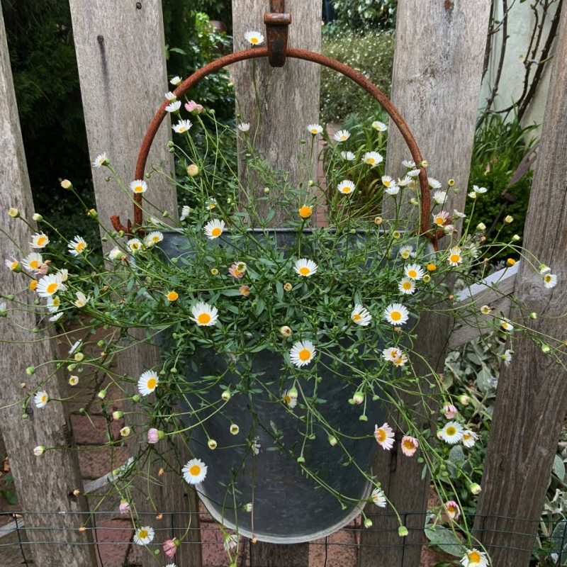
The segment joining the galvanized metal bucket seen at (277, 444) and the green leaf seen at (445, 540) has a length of 399mm.
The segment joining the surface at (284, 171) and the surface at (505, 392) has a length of 350mm.
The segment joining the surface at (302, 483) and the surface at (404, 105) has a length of 398mm.
